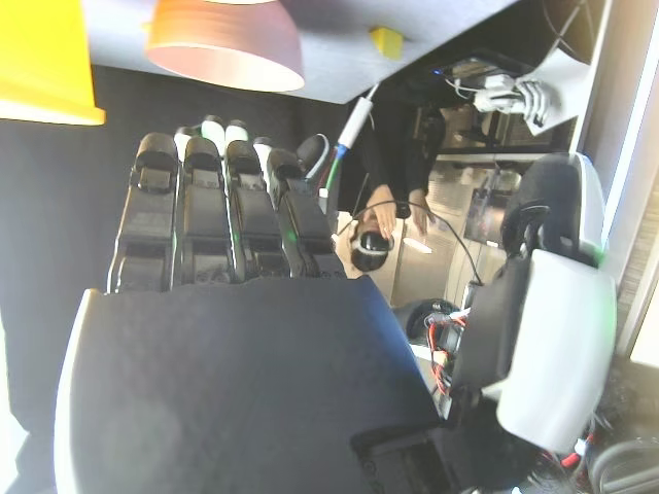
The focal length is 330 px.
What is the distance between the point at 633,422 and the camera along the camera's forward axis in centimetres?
31.3

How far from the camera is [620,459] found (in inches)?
10.76

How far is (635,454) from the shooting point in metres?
0.27

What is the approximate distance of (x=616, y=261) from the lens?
0.34 meters

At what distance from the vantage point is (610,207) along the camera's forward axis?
13.64 inches

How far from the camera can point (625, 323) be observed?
326mm

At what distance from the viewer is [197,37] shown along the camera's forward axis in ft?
0.78

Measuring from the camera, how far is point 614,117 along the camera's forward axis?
35.0 cm

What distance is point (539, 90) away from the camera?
2.585 feet
